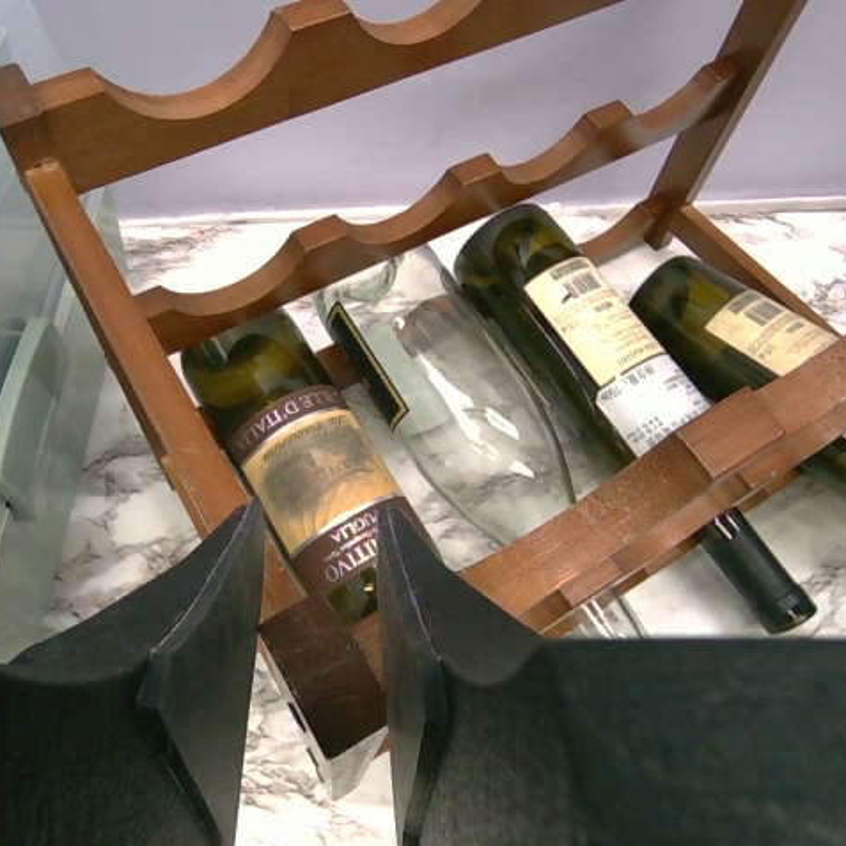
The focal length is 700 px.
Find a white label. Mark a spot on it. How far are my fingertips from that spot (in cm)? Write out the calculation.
Where the fingertips would meet: pixel (320, 522), depth ≈ 14.9 cm
White label: pixel (651, 399), depth ≈ 38.9 cm
Ahead = object depth − fingertip depth = 38.9 − 14.9 = 24.0 cm
Right of the fingertips ≈ 17.5 cm
Down from the fingertips ≈ -3.8 cm
Total distance = √(ahead² + right² + down²) = √(24.0² + 17.5² + (-3.8)²) = 29.9 cm
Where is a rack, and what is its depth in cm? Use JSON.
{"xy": [80, 132], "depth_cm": 23.1}
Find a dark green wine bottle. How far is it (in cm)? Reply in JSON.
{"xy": [284, 424], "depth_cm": 36.7}
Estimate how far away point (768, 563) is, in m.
0.380
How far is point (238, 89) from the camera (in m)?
0.256
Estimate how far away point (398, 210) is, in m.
0.571
